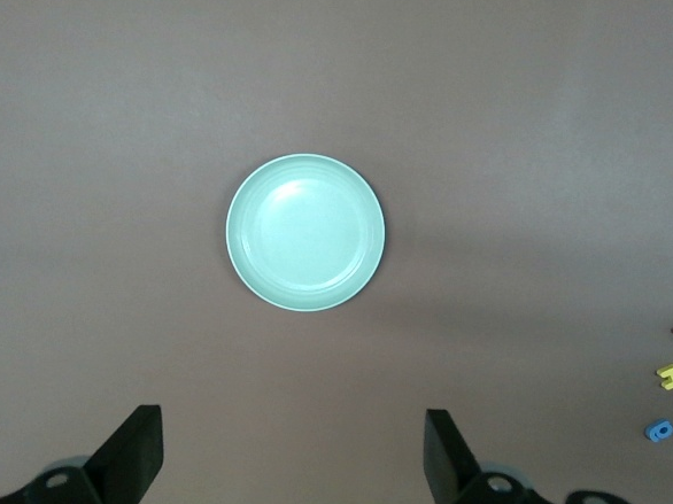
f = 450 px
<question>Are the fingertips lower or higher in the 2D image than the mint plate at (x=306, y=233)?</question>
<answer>In the 2D image, the fingertips appear lower than the mint plate at (x=306, y=233).</answer>
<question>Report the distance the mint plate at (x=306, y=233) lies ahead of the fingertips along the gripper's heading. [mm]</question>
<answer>423 millimeters from the fingertips.</answer>
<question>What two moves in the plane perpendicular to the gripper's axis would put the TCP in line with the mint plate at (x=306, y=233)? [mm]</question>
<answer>You'd move 12 millimeters left and 64 millimeters up.</answer>
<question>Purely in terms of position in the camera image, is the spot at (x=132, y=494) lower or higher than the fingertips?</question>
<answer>The spot at (x=132, y=494) is lower in the camera image.</answer>
